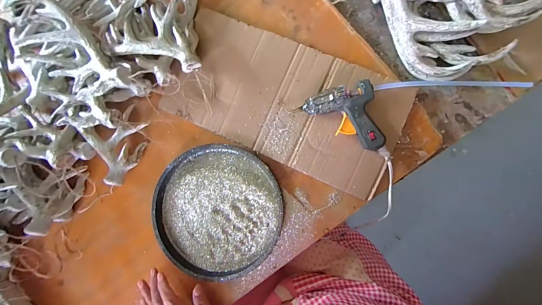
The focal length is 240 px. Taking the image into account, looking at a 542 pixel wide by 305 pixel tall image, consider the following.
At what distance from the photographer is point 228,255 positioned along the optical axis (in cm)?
42.0

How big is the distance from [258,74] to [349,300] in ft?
1.372

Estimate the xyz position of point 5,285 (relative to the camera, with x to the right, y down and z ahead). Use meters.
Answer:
(-0.508, 0.254, 0.450)

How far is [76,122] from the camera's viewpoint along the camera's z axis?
15.37 inches

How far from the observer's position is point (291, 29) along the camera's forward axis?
0.433m

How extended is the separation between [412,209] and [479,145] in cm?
36.5

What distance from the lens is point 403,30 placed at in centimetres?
39.1

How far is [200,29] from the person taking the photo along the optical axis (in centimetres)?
44.7

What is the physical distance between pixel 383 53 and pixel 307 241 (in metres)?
0.366

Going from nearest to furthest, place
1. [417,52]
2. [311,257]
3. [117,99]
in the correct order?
[417,52] < [117,99] < [311,257]

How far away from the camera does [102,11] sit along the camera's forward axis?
46.6 centimetres

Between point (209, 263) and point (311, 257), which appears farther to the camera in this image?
point (311, 257)

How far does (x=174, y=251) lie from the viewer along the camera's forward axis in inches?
16.91

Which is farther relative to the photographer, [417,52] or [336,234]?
[336,234]

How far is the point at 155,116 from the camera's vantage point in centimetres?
44.8

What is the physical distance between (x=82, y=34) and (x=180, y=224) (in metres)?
0.374

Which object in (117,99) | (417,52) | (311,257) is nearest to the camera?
(417,52)

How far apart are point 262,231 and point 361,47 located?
368 millimetres

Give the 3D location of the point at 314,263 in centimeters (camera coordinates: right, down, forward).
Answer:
(9.2, 23.6, 49.9)

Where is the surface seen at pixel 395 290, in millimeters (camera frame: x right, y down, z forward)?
(247, 273, 465)

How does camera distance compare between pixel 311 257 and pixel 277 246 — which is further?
pixel 311 257

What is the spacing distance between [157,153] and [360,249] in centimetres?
47.0

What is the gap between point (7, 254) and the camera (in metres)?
0.405
